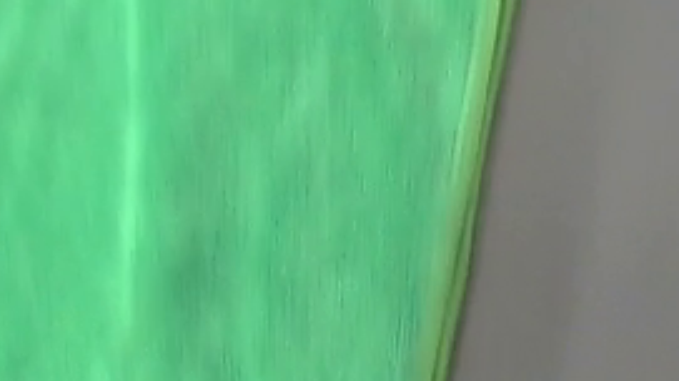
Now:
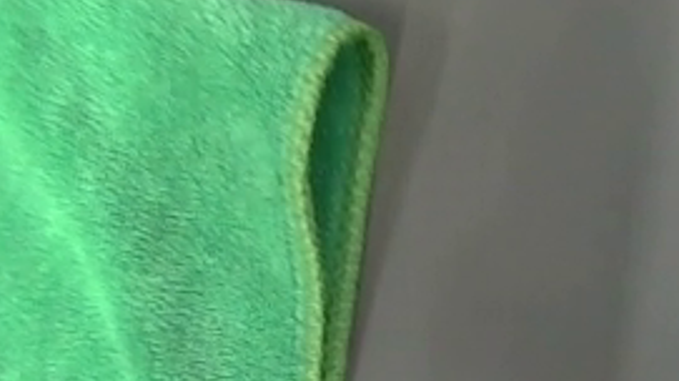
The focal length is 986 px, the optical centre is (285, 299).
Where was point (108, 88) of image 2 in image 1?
out of view
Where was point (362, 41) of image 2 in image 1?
out of view
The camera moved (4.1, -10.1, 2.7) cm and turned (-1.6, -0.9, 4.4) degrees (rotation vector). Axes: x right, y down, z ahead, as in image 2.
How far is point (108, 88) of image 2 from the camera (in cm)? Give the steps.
In image 1: out of view, so can't triangulate
Depth ≈ 19.9 cm
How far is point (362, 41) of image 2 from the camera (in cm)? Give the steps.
In image 1: out of view, so can't triangulate
Depth ≈ 17.8 cm
